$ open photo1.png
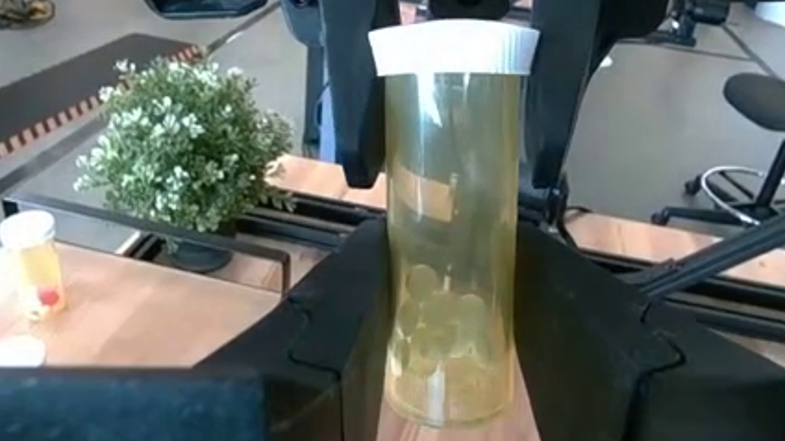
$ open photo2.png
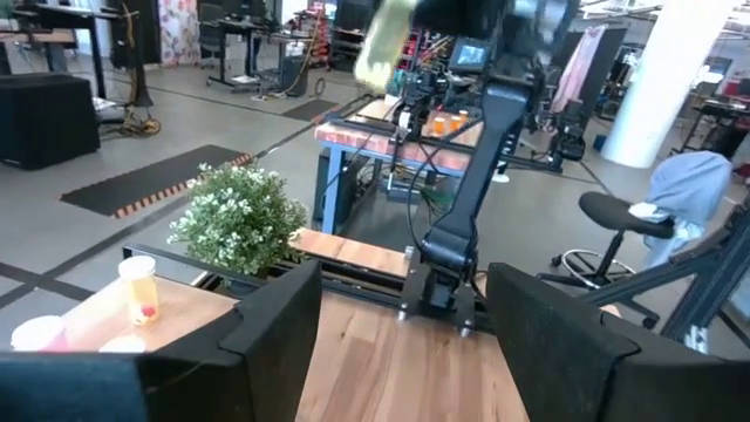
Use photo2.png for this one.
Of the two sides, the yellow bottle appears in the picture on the left.
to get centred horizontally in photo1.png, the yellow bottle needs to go right.
